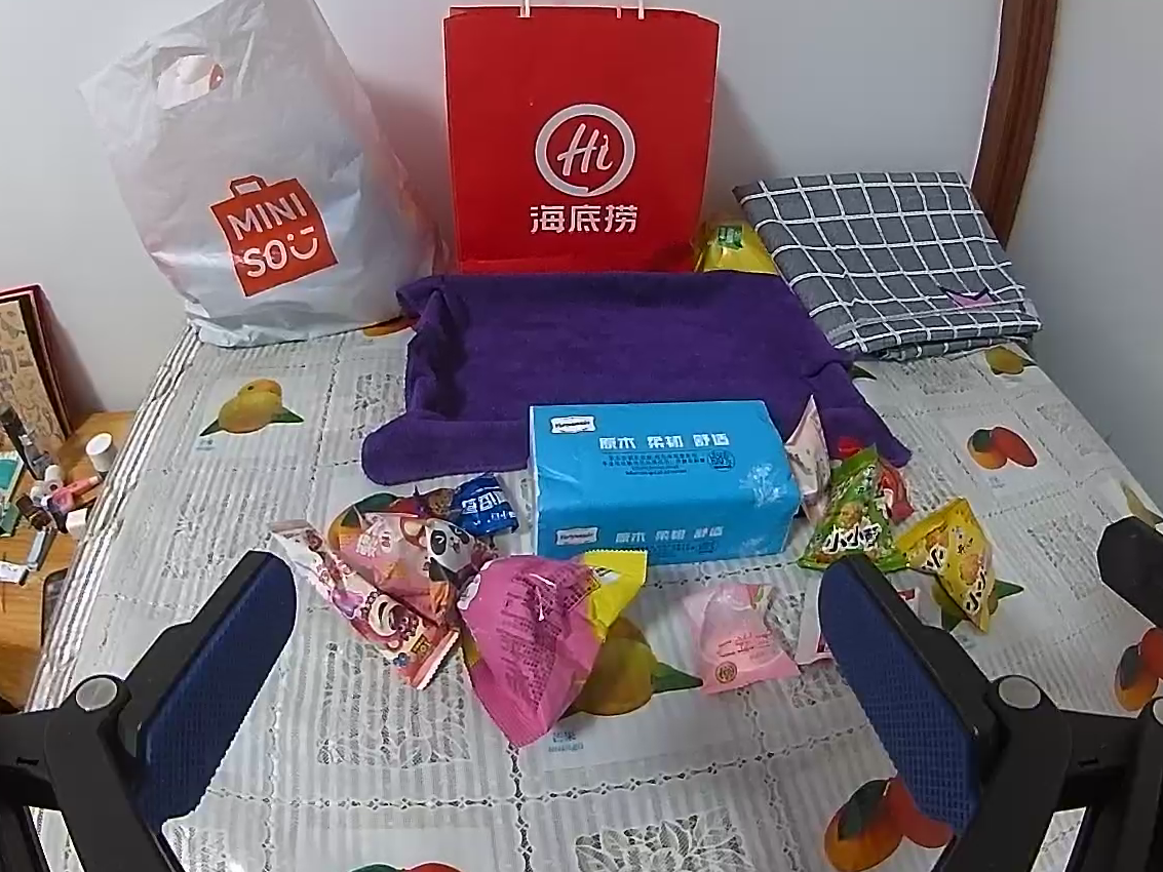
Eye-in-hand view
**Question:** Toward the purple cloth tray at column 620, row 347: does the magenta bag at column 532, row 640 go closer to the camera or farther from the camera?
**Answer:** Farther

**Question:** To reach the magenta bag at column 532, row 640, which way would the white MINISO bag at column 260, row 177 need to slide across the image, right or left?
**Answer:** Right

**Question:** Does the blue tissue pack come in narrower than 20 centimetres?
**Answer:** Yes

